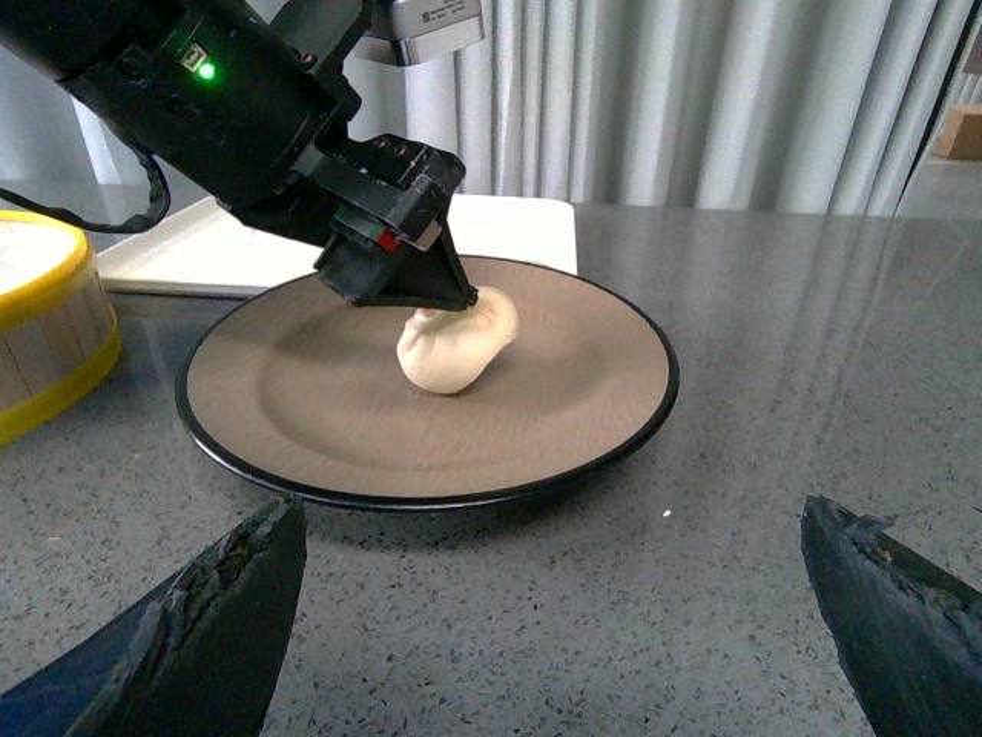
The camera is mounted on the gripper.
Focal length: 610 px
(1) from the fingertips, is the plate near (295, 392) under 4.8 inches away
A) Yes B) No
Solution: B
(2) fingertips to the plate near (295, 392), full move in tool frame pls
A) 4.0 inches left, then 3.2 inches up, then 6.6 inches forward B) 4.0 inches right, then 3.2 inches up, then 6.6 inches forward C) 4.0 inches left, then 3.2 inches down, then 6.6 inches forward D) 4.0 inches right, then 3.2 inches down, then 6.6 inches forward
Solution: C
